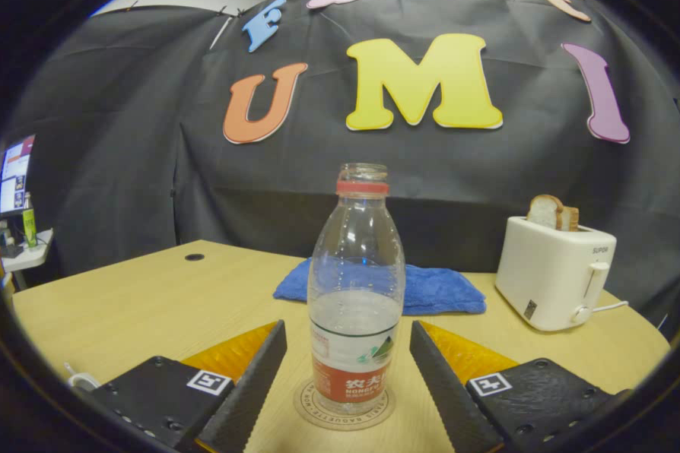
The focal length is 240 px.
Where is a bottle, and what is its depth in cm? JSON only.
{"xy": [354, 292], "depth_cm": 12.5}
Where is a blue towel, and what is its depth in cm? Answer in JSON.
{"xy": [439, 290], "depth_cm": 40.4}
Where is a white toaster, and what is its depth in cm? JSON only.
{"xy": [554, 264], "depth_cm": 24.5}
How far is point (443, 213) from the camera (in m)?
0.505
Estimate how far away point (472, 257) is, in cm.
50.6
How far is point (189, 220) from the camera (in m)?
0.883
